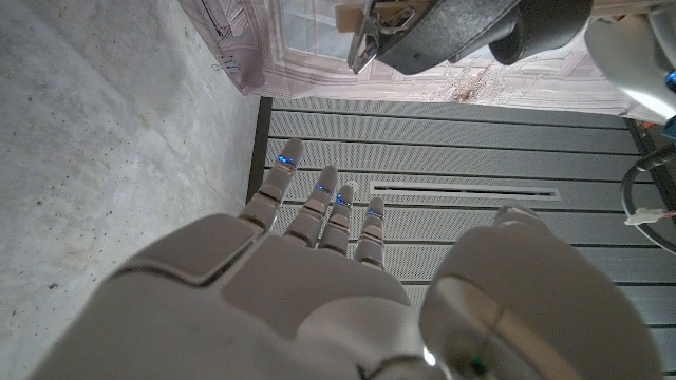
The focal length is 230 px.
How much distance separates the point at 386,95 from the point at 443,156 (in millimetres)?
985

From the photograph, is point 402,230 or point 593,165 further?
point 593,165

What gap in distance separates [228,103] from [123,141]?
0.630m

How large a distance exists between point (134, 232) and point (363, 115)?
135.9cm

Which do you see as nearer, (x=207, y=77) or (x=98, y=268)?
(x=98, y=268)

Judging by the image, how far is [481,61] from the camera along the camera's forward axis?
0.596m

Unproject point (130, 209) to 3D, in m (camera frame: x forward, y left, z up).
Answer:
(0.549, 0.495, -0.024)

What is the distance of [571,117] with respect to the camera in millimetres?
1759

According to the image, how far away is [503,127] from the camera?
5.479ft

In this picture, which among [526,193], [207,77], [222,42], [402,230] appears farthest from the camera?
[526,193]

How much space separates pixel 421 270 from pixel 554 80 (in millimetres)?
930

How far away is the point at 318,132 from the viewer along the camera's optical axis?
153.0cm

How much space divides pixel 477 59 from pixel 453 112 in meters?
1.201

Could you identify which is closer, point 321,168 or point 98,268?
point 98,268

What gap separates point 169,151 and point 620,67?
2.887ft

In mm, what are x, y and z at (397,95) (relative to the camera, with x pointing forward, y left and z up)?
(713, -168, 288)

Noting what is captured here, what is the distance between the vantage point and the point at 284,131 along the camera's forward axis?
1517 millimetres

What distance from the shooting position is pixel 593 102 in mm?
744

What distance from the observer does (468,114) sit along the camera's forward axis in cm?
168.1

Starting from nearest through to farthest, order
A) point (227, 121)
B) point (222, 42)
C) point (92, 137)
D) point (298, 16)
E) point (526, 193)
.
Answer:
point (92, 137), point (298, 16), point (222, 42), point (227, 121), point (526, 193)

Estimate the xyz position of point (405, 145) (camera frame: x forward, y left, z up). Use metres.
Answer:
(1.548, -0.414, 0.324)

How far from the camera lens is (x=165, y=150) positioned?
66.4 centimetres

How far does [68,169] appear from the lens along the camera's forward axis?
41.3 centimetres
